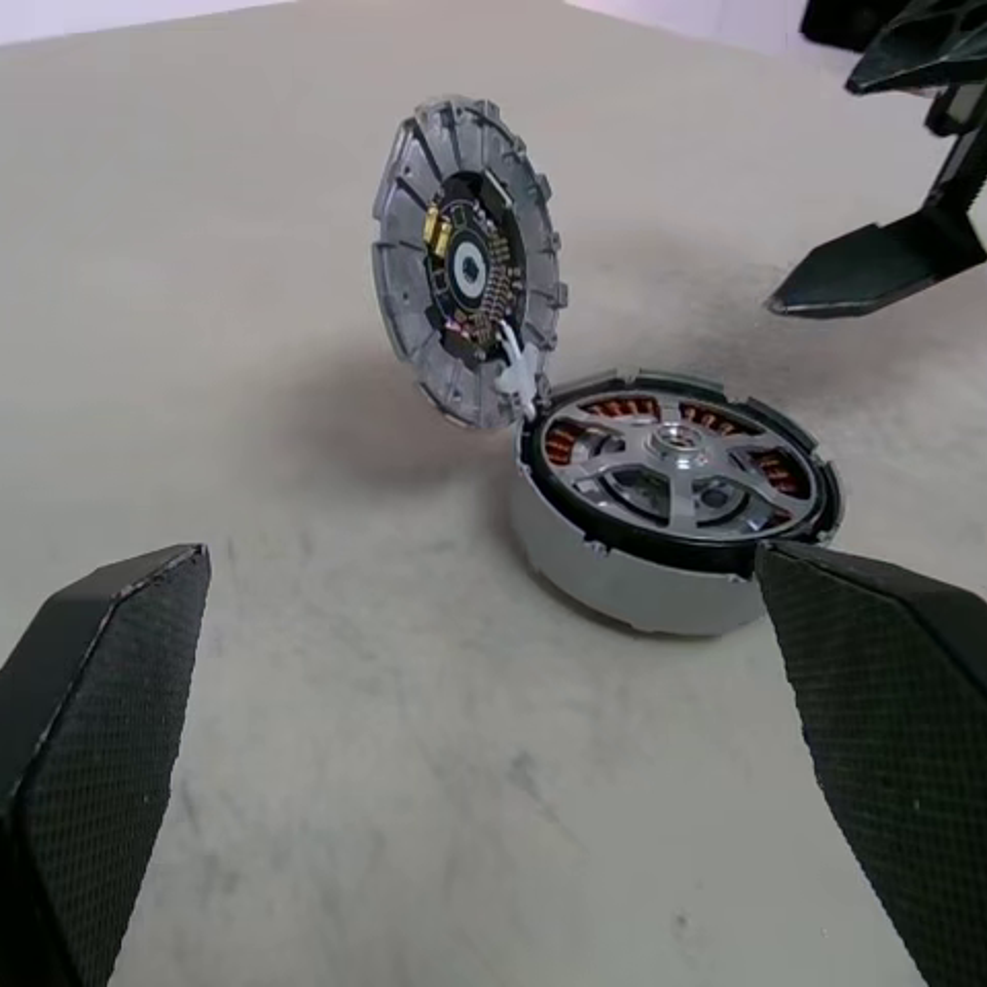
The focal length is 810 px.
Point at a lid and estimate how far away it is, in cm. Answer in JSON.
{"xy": [471, 297], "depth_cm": 18.7}
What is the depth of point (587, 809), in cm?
15.7
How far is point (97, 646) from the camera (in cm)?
7.0
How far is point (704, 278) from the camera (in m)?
0.319
